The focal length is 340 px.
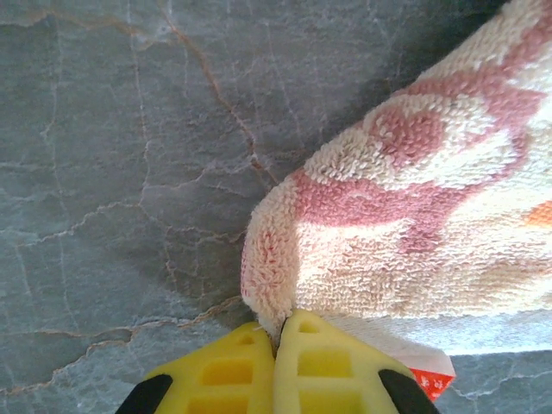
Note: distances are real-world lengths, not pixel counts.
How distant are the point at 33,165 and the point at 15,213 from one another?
0.013 metres

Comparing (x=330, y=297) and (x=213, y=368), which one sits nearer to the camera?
(x=213, y=368)

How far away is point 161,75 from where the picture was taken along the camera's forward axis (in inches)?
3.16

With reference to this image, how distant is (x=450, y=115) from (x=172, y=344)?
3.69 inches

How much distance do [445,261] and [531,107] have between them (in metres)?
0.043

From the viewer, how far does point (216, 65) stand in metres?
0.081

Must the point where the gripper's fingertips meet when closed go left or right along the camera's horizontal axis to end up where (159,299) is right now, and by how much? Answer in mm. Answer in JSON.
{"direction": "left", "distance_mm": 32}

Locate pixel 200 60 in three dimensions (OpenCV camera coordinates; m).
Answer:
(-0.017, -0.035, 0.080)

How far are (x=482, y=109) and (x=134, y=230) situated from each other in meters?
0.089

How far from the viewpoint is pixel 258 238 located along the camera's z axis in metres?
0.085

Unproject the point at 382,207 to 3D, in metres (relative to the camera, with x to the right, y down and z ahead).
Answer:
(0.028, 0.000, 0.085)

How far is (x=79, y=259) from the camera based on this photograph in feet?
0.289

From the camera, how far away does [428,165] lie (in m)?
0.081

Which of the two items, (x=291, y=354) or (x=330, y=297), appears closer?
(x=291, y=354)

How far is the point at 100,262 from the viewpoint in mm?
89

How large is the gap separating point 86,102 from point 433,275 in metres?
0.100

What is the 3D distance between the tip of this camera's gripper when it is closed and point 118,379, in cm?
4.8

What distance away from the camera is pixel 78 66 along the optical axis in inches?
3.08

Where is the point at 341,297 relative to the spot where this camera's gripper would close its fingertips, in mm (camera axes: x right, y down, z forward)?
(18, -10, 1)

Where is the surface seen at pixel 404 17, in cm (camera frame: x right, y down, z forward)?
(3.3, -4.7, 8.2)

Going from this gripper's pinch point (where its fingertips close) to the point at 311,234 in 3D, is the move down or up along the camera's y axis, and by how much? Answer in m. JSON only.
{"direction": "up", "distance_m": 0.028}

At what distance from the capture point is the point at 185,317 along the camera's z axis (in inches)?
3.72

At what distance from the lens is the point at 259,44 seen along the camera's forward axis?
81 mm
